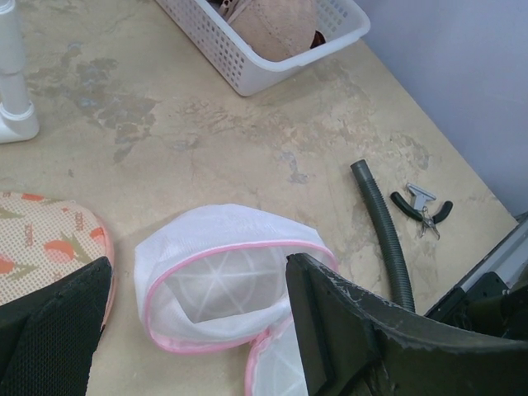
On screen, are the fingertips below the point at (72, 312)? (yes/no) No.
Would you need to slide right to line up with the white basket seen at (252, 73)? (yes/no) Yes.
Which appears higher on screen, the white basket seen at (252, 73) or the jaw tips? The white basket seen at (252, 73).
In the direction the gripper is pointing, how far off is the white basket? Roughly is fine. 371 millimetres.
